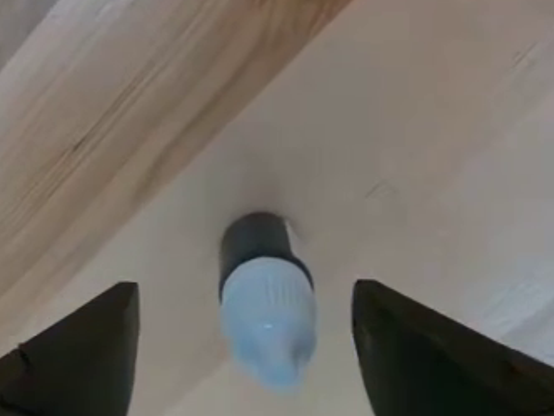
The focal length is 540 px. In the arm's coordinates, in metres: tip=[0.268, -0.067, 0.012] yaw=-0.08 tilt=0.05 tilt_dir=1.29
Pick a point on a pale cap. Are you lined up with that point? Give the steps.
Pale cap: pixel (266, 306)
Going straight down, the gripper lands at: (250, 308)
Gap right in the image: about 0.002 m
Gap up in the image: about 0.006 m
Image right, in the arm's axes = (cos(yaw), sin(yaw)) = (cos(-0.08), sin(-0.08)) = (0.997, -0.080)
Image up, in the arm's axes = (-sin(yaw), cos(yaw)) = (0.080, 0.997)
Move = gap right * image right + gap up * image up = 0.002 * (0.997, -0.080) + 0.006 * (0.080, 0.997) = (0.002, 0.006) m
Target = tip + move = (0.268, -0.067) + (0.002, 0.006) = (0.270, -0.061) m
Length of the move = sqrt(0.002^2 + 0.006^2) = 0.006 m
Lined up (within 0.02 m)? 0.006 < 0.02, so yes
